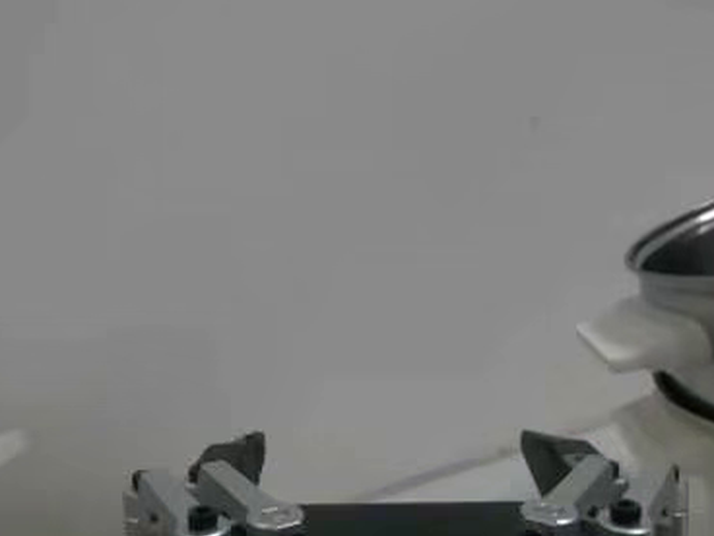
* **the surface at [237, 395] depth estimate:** 67.8 centimetres
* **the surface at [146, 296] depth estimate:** 66.3 centimetres
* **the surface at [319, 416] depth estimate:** 68.1 centimetres
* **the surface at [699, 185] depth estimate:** 64.1 centimetres
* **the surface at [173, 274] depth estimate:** 66.0 centimetres
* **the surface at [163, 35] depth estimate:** 62.9 centimetres
